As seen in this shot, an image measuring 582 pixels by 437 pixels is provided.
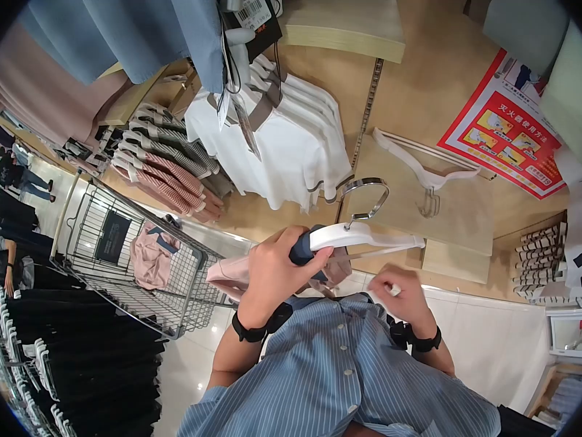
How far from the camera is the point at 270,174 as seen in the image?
82.7 centimetres

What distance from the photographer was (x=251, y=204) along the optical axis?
1521 mm

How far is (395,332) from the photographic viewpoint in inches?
14.09

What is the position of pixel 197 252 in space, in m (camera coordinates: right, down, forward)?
(-0.320, 0.115, 0.711)

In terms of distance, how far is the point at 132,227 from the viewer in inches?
40.91

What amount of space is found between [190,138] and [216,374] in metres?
0.74

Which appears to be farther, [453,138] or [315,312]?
[453,138]

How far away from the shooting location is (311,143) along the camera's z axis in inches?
20.60

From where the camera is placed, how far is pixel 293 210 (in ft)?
4.72

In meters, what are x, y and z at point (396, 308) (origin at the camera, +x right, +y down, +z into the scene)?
(0.157, 0.134, 0.290)

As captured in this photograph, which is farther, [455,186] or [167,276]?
[167,276]

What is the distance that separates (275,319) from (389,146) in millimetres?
640

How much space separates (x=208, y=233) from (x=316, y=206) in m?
0.89

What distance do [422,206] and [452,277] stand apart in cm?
92.0

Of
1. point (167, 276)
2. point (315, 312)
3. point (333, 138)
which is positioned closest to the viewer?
point (315, 312)

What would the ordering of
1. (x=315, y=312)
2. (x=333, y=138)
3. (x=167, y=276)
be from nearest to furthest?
(x=315, y=312) → (x=333, y=138) → (x=167, y=276)

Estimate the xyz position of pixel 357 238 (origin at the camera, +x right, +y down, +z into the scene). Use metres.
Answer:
(0.093, 0.028, 0.306)

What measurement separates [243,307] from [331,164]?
455 mm

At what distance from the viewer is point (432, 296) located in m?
1.28

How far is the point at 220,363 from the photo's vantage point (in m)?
0.33

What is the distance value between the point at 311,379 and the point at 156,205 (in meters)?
1.90

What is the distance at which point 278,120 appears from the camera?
486mm

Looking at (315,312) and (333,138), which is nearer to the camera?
(315,312)
